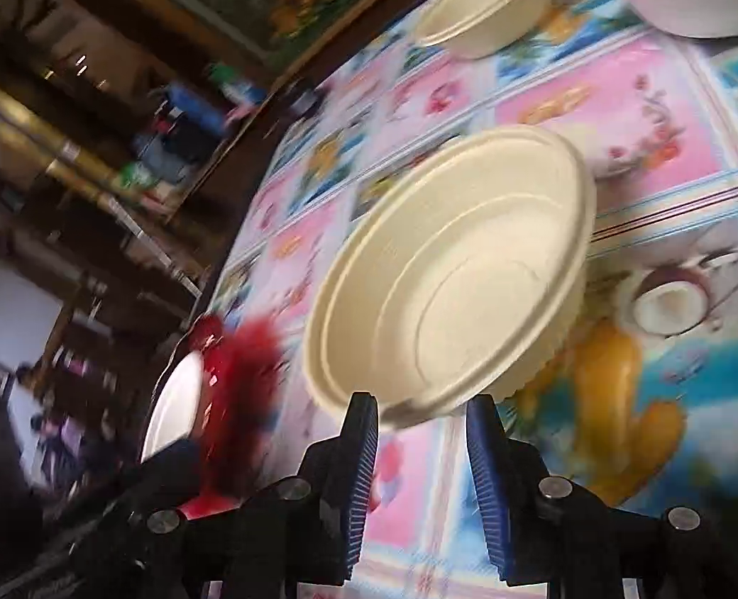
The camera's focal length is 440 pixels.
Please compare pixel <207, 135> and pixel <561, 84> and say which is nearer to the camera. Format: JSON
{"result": "pixel <561, 84>"}

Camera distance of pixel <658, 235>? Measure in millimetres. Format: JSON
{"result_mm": 147}

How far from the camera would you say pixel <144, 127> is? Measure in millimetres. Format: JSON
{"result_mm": 1915}

